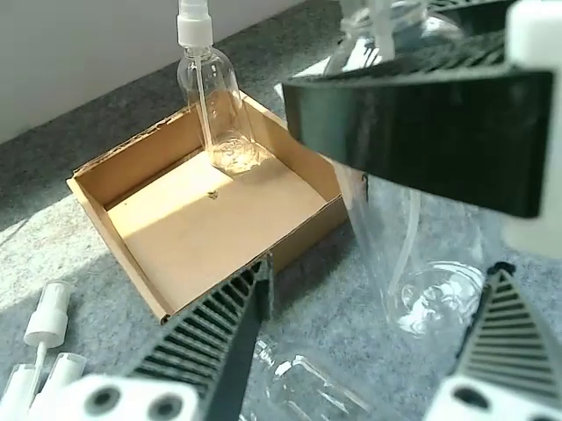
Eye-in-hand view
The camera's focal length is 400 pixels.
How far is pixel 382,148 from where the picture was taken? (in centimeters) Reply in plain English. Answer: About 7.1 centimetres.
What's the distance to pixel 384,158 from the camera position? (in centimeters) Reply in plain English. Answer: That's 7.2 centimetres.
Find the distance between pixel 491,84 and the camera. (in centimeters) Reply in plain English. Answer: The camera is 5.2 centimetres from pixel 491,84.
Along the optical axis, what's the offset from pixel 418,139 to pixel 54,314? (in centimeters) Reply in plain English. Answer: 19.2 centimetres farther.
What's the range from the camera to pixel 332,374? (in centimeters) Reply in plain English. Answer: About 23.1 centimetres.
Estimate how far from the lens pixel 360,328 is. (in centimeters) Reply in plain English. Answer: About 24.5 centimetres.
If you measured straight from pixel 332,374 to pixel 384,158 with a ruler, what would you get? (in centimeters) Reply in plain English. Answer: Estimated: 19.1 centimetres.
